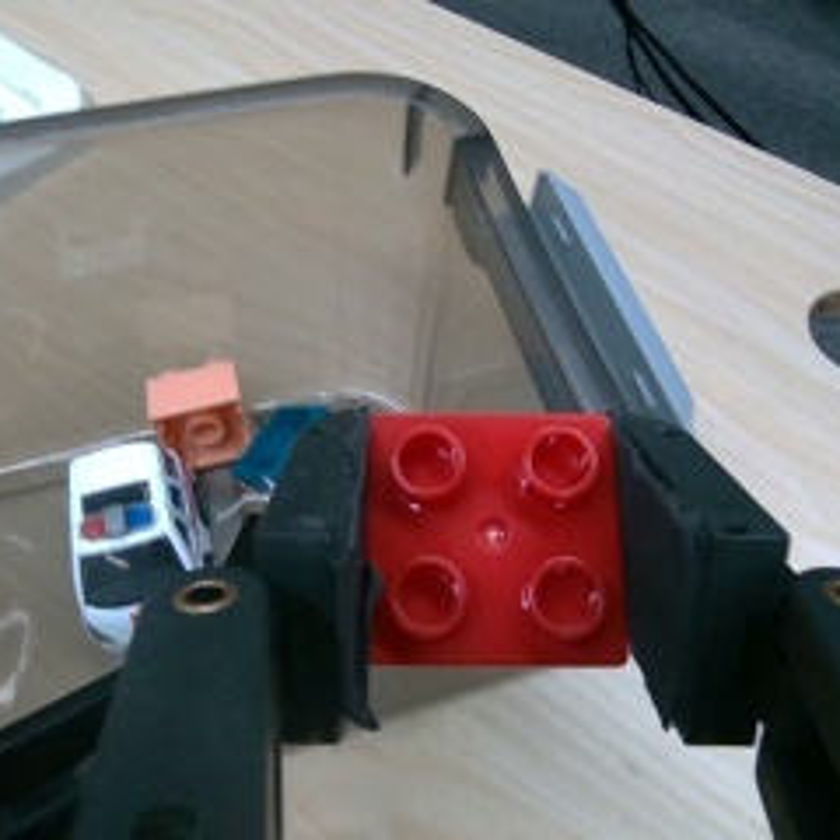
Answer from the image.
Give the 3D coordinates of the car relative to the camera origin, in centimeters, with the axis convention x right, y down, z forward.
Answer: (-8.8, 3.5, 23.0)
